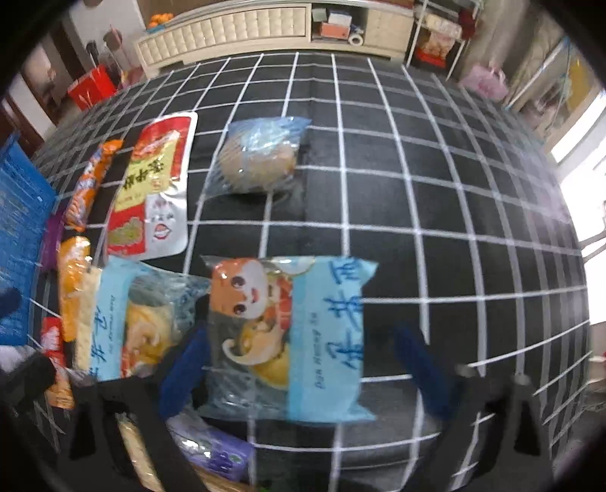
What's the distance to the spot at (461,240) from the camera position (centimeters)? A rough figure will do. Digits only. 14
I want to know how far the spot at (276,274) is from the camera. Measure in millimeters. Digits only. 103
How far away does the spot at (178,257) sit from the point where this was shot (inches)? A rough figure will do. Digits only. 6
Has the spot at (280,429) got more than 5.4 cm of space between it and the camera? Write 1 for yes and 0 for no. 1
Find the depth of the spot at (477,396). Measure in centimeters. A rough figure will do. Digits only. 5
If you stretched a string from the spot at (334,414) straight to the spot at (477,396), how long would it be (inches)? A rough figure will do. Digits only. 2
